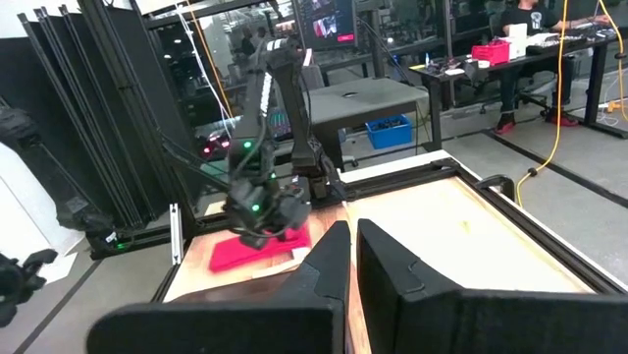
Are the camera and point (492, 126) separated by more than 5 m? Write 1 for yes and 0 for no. 0
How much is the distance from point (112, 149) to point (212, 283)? The segment joining point (112, 149) and point (212, 283) has a length of 2.42 m.
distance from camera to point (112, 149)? Along the camera's viewing axis, point (112, 149) is 2.54 m out.
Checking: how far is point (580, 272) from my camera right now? Point (580, 272) is at a depth of 0.48 m.
